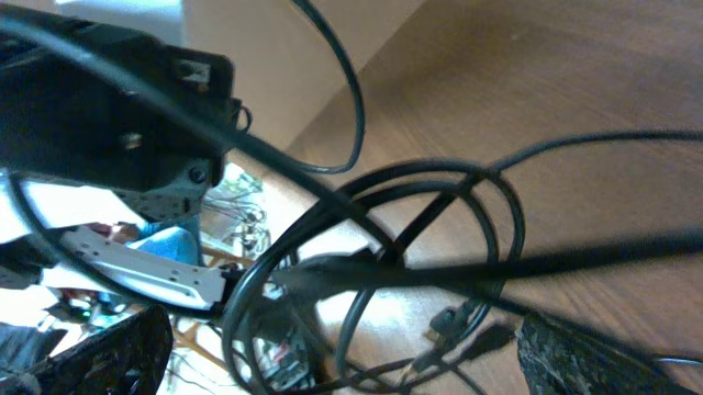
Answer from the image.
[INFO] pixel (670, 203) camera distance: 33.5 centimetres
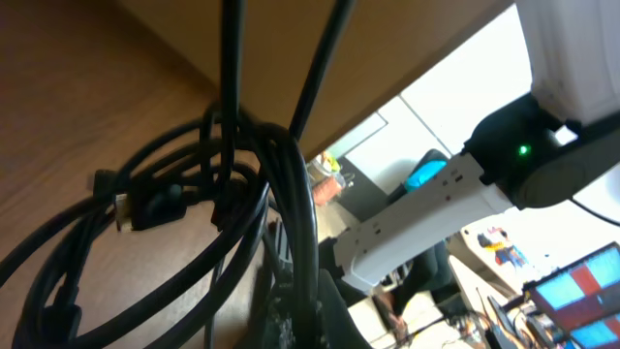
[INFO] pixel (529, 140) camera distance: 28.1 centimetres
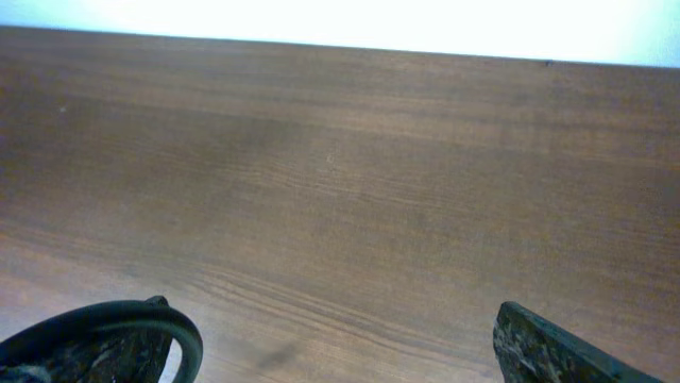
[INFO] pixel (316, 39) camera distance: 56.2 centimetres
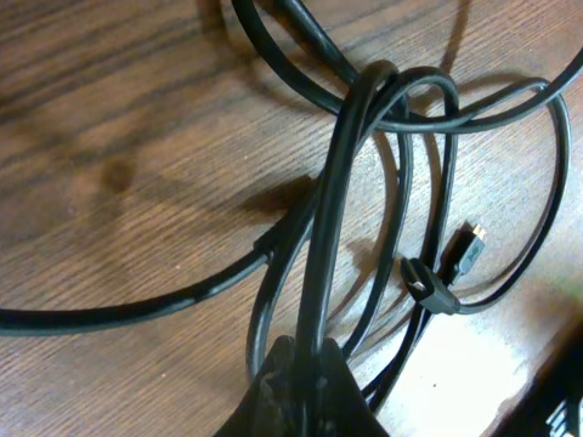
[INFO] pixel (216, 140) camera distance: 12.9 centimetres
